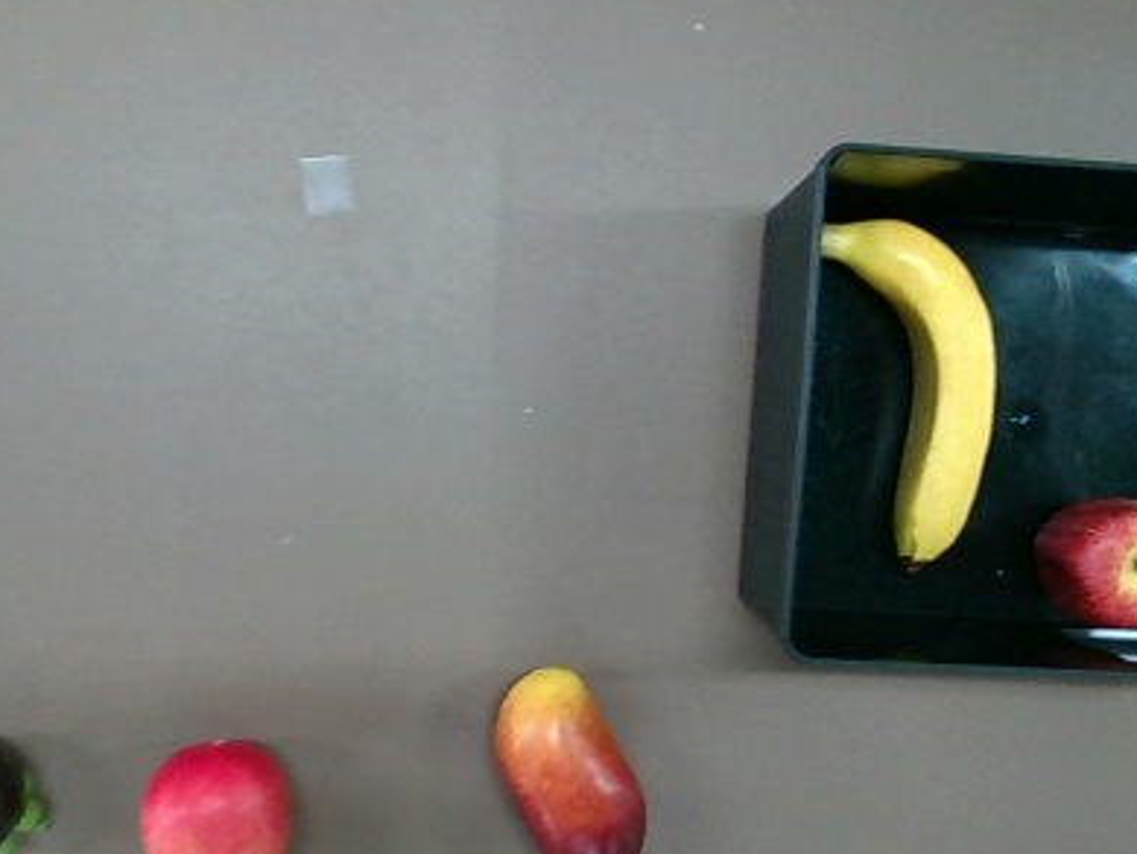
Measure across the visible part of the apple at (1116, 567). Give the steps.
Actual size ≈ 6.6 cm
Endpoints: (1116, 498), (1116, 627)
Apparent size = 627 − 498 = 129 px
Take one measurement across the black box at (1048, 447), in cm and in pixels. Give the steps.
Actual size ≈ 24.7 cm
Endpoints: (1038, 669), (1062, 161)
Apparent size = √((1062 − 1038)² + (669 − 161)²) = 509 px
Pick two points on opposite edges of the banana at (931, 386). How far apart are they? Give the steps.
Actual size ≈ 16.4 cm
Endpoints: (889, 219), (966, 522)
Apparent size = √((966 − 889)² + (522 − 219)²) = 313 px
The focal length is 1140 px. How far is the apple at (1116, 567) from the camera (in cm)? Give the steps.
Depth = focal length × actual size ÷ apparent size = 1140 × 6.6 ÷ 129 = 58.3 cm
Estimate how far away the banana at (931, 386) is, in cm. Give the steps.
Depth = focal length × actual size ÷ apparent size = 1140 × 16.4 ÷ 313 = 59.7 cm
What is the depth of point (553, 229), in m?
0.61
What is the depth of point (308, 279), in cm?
60.3
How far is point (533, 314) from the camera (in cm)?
60.9
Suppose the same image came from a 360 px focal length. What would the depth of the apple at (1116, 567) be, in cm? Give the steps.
Depth = focal length × actual size ÷ apparent size = 360 × 6.6 ÷ 129 = 18.4 cm
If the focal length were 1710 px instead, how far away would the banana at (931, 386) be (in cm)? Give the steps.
Depth = focal length × actual size ÷ apparent size = 1710 × 16.4 ÷ 313 = 89.6 cm
